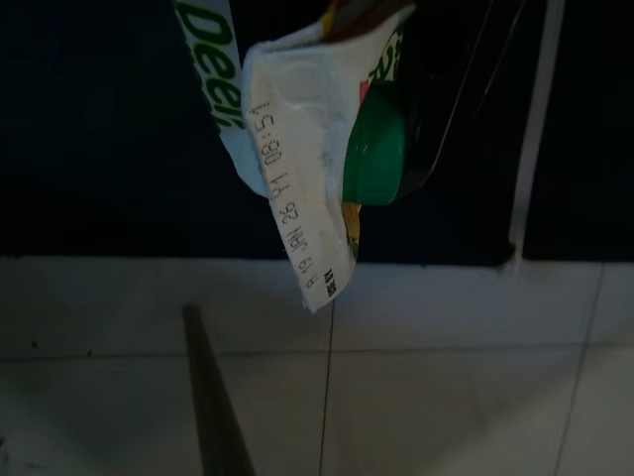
Depth reading at point (617, 359)? A rough figure will do.
0.94 metres
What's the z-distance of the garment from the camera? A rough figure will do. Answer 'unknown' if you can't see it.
unknown
distance from camera to point (315, 358)? A rough figure will do.
0.82 metres
